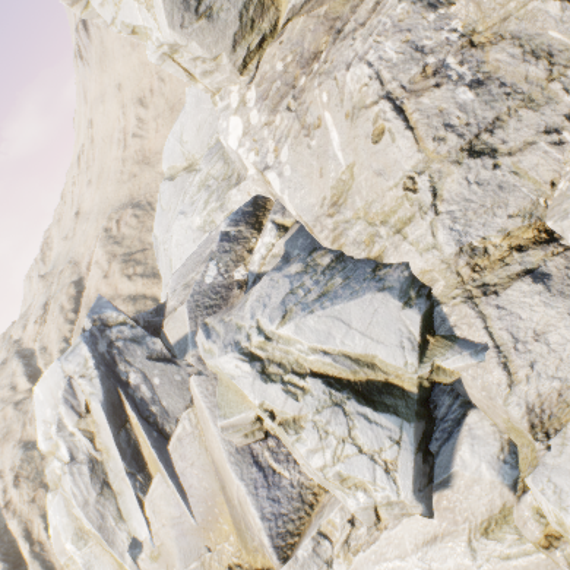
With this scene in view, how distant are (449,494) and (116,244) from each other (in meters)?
27.3

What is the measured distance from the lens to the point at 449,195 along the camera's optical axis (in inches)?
367

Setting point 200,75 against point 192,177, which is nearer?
point 200,75

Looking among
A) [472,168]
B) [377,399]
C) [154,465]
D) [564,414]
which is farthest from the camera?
[154,465]

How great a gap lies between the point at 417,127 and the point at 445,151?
83cm

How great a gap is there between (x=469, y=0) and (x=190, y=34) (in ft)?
23.8

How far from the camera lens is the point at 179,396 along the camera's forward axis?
13679mm

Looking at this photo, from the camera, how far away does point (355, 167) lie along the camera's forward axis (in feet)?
35.4

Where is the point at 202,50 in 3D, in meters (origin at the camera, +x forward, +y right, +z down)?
(12.60, -2.30, -6.59)

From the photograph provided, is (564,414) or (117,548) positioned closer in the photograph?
(564,414)

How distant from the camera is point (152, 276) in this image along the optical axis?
26.6 meters

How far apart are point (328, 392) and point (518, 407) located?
363cm

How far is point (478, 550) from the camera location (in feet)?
30.0

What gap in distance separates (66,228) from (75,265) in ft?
50.5

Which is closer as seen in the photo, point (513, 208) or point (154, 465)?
point (513, 208)

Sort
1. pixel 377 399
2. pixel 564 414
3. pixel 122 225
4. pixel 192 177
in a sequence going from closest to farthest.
pixel 564 414 < pixel 377 399 < pixel 192 177 < pixel 122 225

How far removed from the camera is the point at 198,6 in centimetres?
1195

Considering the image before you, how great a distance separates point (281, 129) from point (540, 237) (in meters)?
7.25

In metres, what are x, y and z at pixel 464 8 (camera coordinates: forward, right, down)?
(9.41, 3.91, -6.05)

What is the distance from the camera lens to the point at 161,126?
119 ft

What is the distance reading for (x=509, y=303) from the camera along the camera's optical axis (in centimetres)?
873

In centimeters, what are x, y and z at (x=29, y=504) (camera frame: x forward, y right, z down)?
(2299, -1139, 973)

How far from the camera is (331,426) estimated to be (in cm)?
996
